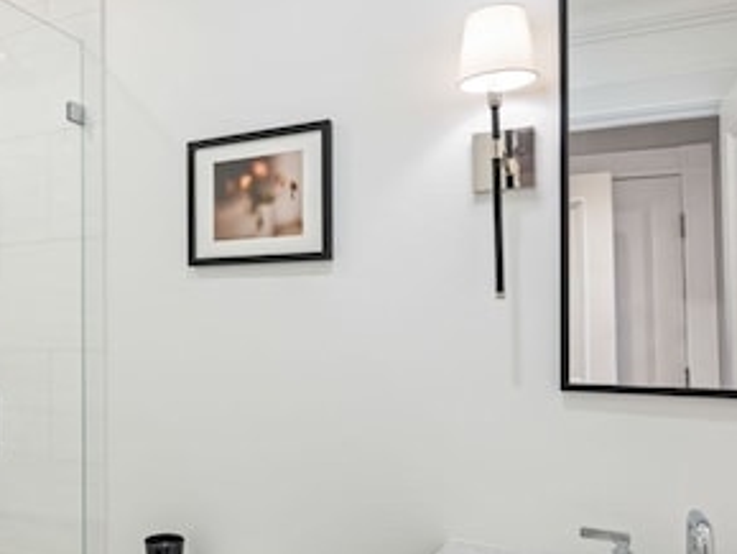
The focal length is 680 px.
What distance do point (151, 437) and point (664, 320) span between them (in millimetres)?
1237

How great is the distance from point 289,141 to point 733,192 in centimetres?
91

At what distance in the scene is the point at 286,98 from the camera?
5.54ft

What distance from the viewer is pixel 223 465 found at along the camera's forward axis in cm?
167

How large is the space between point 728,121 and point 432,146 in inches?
21.1

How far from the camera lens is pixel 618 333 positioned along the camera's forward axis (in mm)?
1405

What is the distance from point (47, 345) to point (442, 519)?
115 centimetres

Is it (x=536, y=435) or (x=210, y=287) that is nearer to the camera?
(x=536, y=435)

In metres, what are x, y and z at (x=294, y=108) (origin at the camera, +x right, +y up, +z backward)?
(-0.19, 0.40, -1.68)

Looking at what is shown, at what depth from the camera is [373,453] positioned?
1544mm

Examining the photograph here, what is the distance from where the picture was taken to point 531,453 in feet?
4.72

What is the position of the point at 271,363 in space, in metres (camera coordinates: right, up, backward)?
(-0.25, -0.21, -1.65)

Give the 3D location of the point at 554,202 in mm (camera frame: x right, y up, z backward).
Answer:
(357, 142, -1474)

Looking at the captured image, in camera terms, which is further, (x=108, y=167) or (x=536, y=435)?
(x=108, y=167)

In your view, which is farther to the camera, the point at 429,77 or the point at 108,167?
the point at 108,167

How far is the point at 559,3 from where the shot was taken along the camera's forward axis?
4.88 feet

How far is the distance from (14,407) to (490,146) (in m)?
1.40

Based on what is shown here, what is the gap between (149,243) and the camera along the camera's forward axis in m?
1.81

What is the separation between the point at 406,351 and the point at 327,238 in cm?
32

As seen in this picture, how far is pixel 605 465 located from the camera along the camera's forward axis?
140 cm

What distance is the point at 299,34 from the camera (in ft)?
5.55
